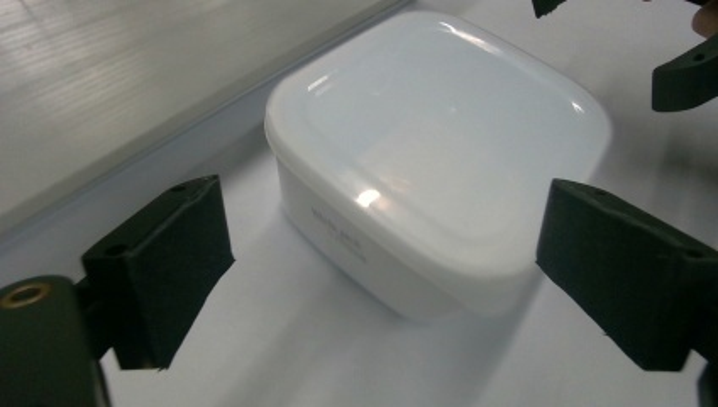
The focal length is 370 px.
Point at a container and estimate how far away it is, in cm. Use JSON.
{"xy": [427, 126], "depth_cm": 13.8}
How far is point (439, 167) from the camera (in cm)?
12.8
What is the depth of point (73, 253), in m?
0.160
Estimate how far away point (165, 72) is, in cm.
20.6
